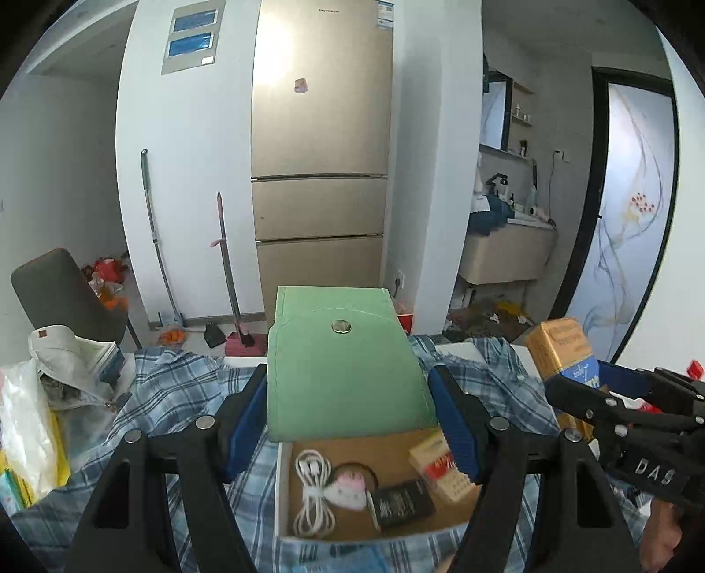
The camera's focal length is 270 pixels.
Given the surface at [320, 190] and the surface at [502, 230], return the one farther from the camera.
The surface at [502, 230]
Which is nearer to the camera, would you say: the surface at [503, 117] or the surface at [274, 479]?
The surface at [274, 479]
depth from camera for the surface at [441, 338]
1.65 metres
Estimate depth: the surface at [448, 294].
1.48 metres
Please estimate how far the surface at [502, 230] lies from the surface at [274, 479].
1.50 metres
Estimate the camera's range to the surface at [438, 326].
1.59 metres
